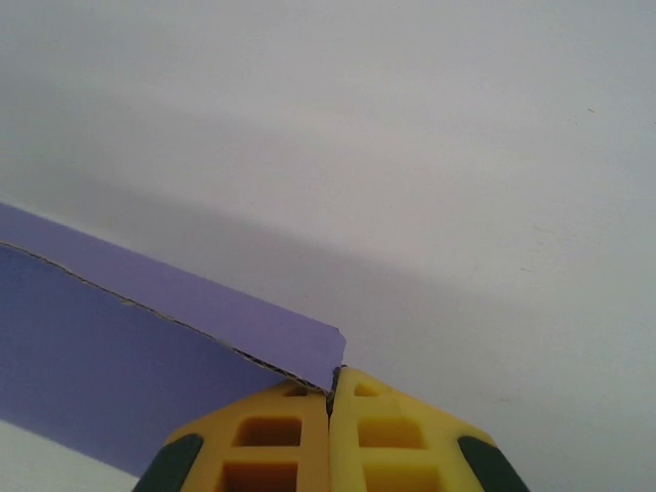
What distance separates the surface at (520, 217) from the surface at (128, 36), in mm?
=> 337mm
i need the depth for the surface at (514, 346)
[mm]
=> 217mm
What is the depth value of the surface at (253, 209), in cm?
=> 25.3cm
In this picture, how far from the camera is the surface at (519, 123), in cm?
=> 30.0cm
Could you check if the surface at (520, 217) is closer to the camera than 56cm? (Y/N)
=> Y
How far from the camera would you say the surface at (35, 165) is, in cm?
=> 26.2cm
